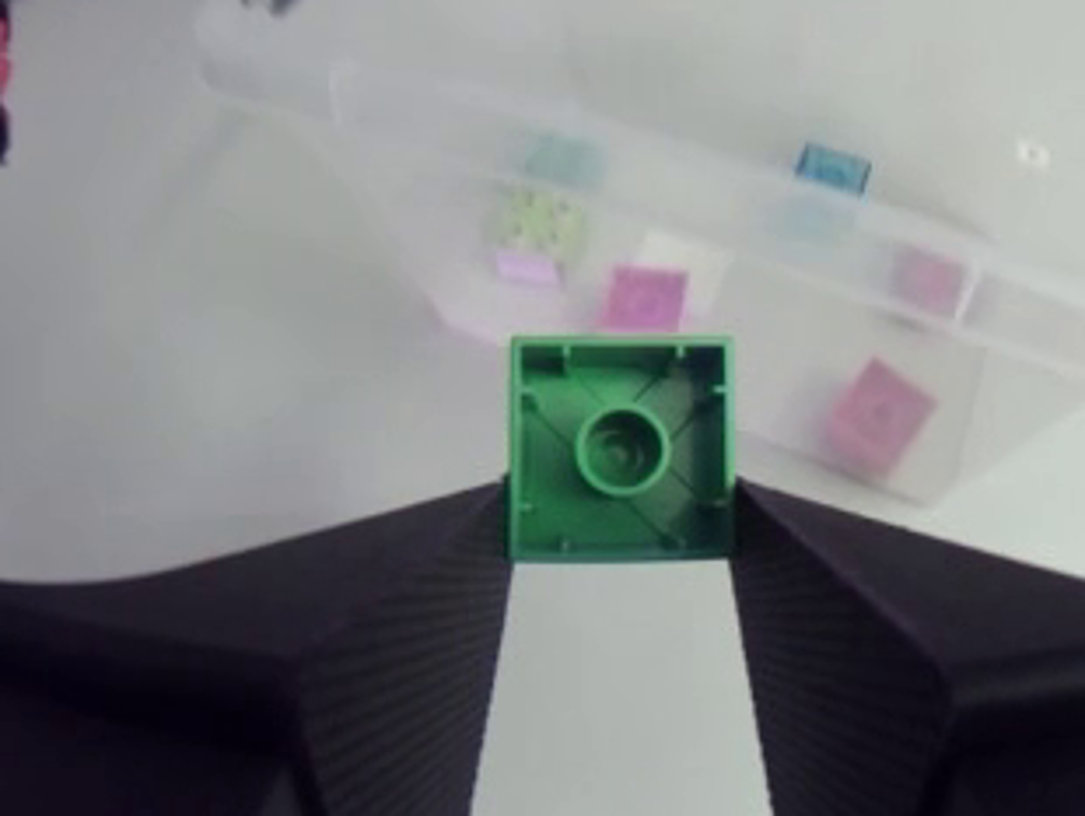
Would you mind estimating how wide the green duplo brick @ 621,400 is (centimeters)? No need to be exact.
3 centimeters.
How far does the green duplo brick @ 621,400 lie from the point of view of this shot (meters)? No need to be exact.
0.11 meters.
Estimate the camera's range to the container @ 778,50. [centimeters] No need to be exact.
31 centimeters.
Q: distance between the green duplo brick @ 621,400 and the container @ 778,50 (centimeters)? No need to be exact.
24 centimeters.
